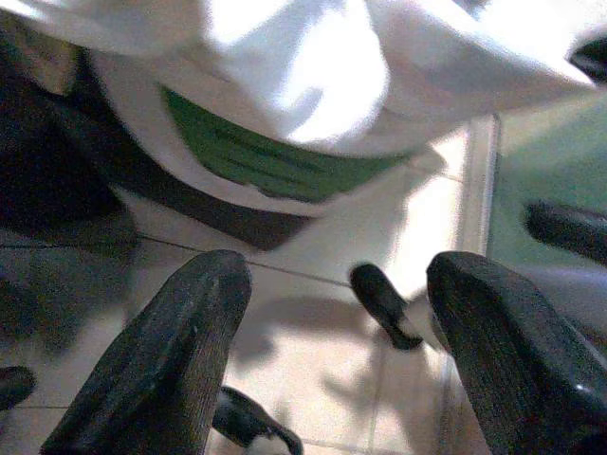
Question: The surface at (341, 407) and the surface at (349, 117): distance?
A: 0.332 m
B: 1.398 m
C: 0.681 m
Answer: C

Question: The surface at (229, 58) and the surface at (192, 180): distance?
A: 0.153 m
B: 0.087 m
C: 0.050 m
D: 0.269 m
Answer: D

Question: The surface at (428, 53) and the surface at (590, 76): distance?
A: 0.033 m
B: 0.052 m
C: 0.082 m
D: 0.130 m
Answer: C

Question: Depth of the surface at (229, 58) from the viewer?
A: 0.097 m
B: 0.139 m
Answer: A

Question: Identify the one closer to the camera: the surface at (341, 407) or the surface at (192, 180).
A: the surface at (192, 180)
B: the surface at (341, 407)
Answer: A

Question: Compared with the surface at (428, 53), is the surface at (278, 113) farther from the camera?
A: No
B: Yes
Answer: A

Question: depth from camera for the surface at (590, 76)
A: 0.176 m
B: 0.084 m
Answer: A

